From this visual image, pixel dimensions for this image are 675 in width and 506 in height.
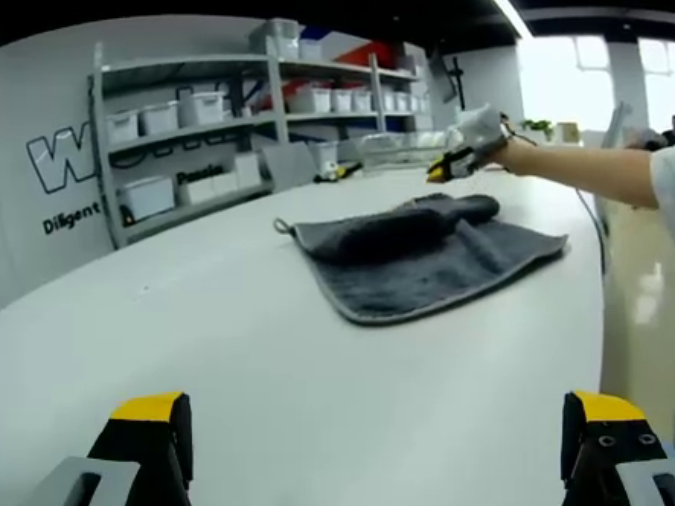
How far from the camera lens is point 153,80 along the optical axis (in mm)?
2036

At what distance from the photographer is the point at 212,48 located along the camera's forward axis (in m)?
2.544

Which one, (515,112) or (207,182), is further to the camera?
(515,112)

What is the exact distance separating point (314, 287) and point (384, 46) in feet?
17.140

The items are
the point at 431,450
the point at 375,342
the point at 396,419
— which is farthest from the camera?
the point at 375,342

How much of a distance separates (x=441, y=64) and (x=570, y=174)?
6.202 ft

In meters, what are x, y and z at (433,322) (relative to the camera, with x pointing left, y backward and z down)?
(-0.083, -0.269, 0.061)

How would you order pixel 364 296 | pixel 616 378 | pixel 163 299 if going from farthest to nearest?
pixel 616 378, pixel 163 299, pixel 364 296

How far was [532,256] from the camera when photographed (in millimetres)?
319

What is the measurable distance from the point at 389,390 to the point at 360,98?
11.946 ft

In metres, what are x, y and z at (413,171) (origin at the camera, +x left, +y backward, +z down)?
(-0.316, -1.309, -0.346)

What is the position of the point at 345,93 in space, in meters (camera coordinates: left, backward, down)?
(-0.045, -3.123, -1.676)

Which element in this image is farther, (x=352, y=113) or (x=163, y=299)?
(x=352, y=113)

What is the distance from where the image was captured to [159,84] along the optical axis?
2.226 meters

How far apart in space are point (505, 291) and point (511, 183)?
0.653 m

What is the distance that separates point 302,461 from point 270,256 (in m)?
0.394

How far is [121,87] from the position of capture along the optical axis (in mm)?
1890

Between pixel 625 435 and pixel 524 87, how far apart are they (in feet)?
20.294

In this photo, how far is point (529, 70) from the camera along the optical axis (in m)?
4.272

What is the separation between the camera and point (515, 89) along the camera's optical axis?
4.565 meters

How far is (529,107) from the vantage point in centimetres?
452.8

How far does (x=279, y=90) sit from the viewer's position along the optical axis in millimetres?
2459

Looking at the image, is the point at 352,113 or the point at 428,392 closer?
the point at 428,392
